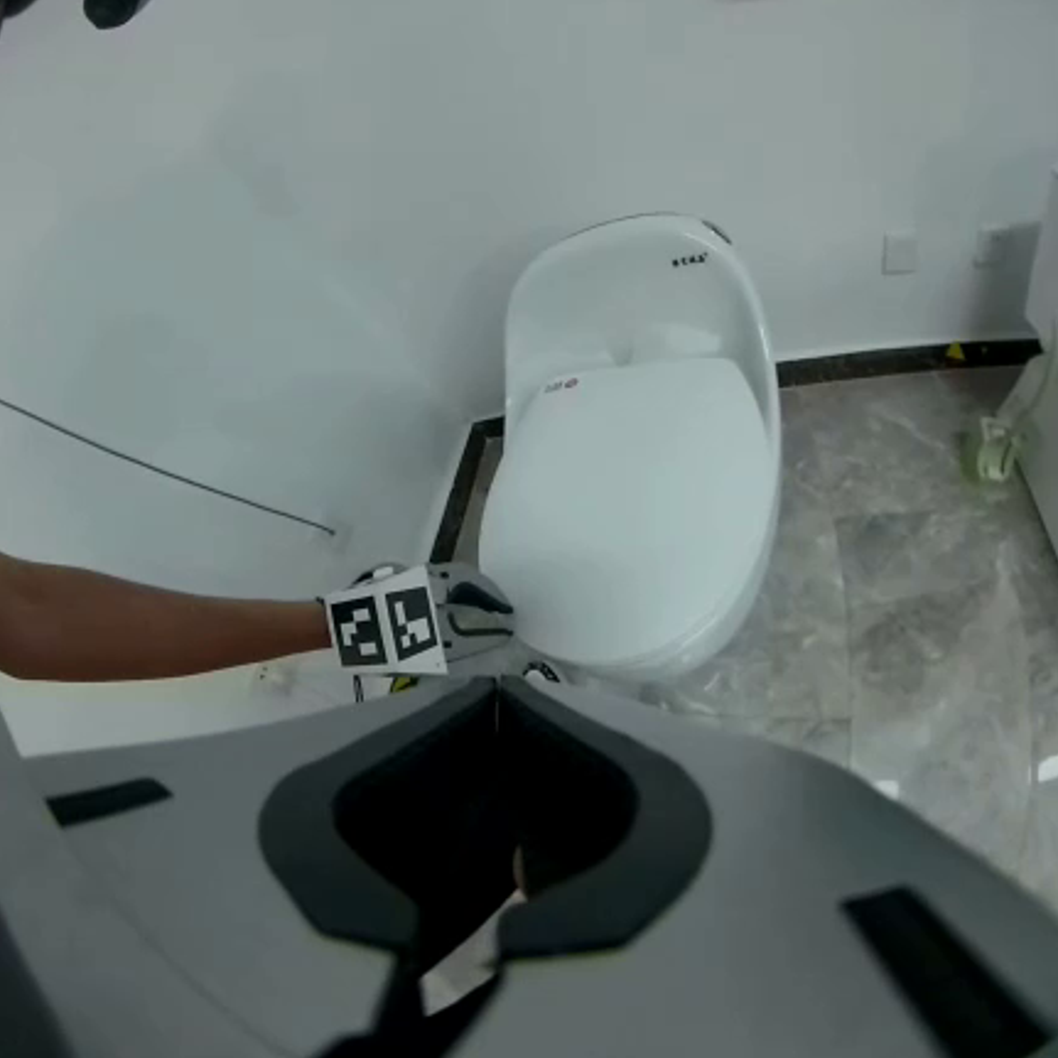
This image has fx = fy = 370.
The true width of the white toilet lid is 382 millimetres.
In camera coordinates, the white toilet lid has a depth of 420 millimetres.
